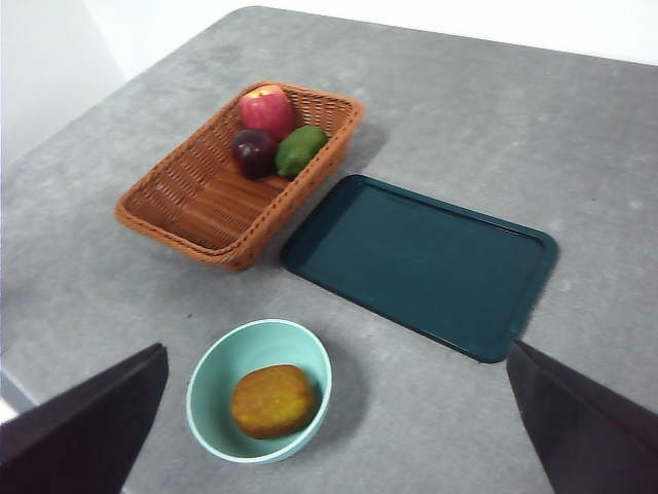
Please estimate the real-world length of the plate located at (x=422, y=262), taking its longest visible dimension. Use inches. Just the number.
11
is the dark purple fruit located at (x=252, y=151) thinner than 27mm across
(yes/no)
no
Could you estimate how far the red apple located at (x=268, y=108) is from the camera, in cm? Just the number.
60
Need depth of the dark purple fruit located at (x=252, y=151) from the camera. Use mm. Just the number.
570
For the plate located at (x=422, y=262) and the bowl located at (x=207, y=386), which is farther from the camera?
plate
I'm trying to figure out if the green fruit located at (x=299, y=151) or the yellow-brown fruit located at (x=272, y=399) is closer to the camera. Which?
yellow-brown fruit
